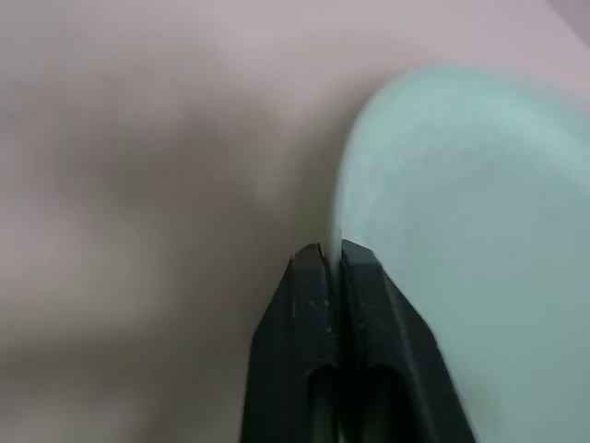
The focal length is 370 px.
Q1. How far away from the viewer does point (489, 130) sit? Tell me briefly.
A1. Depth: 16.0 centimetres.

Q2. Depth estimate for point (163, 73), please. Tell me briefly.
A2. Looks like 11.3 centimetres.

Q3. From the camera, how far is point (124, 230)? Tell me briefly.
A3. Estimated at 9.4 centimetres.

